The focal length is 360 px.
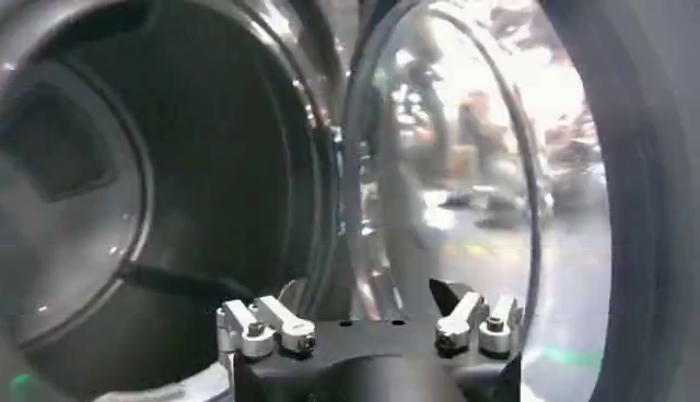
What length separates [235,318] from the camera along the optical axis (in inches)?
4.88

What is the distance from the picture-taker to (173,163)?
219 millimetres
